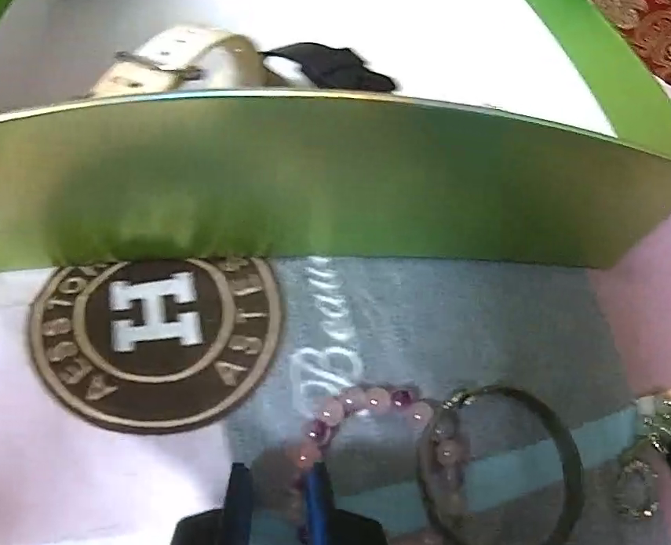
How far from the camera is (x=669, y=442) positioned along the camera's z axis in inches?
5.49

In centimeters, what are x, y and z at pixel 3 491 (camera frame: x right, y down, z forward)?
(-9.6, 6.1, 10.5)

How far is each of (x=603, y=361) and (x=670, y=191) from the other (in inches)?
2.79

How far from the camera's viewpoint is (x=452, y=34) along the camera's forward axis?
0.256m

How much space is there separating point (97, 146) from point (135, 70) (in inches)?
1.21

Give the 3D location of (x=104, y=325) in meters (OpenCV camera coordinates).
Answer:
(-0.072, 0.015, 0.139)

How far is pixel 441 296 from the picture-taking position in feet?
0.554

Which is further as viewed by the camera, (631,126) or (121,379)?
(631,126)

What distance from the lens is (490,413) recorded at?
0.488ft

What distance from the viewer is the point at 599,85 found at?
191 millimetres

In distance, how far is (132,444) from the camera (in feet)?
0.398

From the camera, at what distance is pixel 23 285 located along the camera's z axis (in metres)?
0.141

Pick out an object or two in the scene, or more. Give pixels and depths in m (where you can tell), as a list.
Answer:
- pink bead bracelet (359,406)
- cream strap (182,57): 0.124 m

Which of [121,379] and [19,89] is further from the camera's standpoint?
[19,89]

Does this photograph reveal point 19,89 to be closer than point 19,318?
No

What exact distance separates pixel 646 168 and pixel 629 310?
0.251ft

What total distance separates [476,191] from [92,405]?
0.131 metres

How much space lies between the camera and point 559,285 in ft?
0.598
